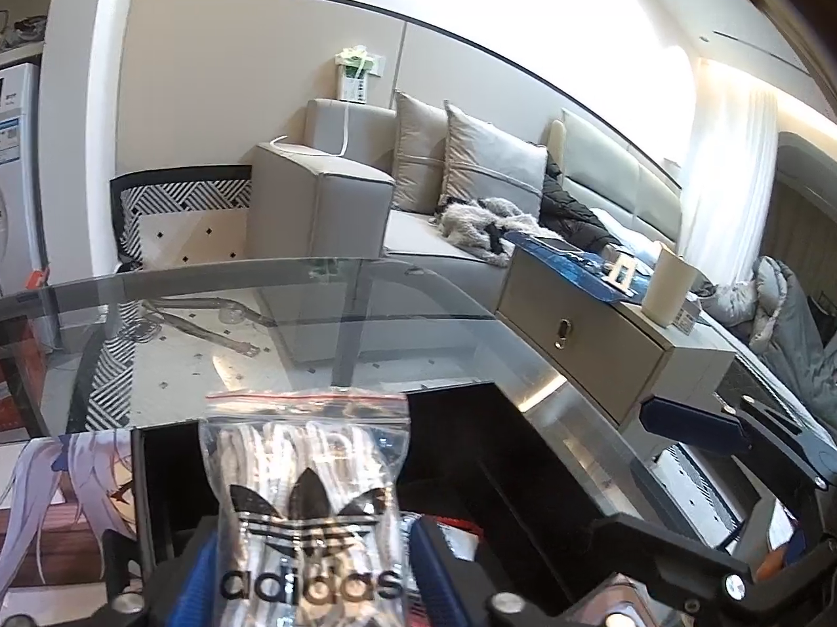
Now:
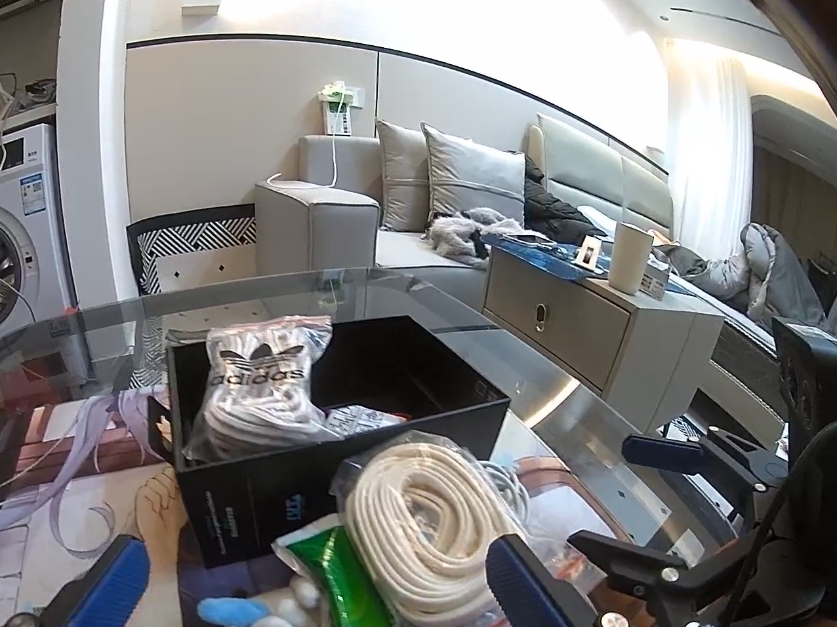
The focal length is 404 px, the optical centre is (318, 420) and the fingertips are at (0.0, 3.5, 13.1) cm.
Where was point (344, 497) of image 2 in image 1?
out of view
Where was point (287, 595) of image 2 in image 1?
out of view
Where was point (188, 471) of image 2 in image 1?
out of view
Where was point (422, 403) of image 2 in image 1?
[494, 507]
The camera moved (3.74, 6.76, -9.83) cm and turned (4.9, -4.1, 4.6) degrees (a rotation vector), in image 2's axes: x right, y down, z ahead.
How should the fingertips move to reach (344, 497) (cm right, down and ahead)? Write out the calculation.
Match in image 1: out of view, so can't triangulate
Depth ≈ 17.3 cm
Right of the camera = (x − centre x) × depth / focal length = (344 − 318) × 17.3 / 404 = 1.1 cm
Down from the camera = (y − centre y) × depth / focal length = (497 − 420) × 17.3 / 404 = 3.3 cm
Offset = (right, down, depth) − fingertips = (1.1, 3.3, 17.3) − (0.0, 3.5, 13.1) = (1.1, -0.2, 4.2) cm
Is that point where the fingertips would close? no
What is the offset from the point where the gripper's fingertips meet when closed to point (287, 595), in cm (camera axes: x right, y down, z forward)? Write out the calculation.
Match in image 1: out of view, so can't triangulate
Depth ≈ 15.9 cm
Right of the camera ≈ -1.3 cm
Down from the camera ≈ 7.4 cm
Offset = (right, down, depth) − fingertips = (-1.3, 7.4, 15.9) − (0.0, 3.5, 13.1) = (-1.3, 3.9, 2.8) cm
Is that point where the fingertips would close? no
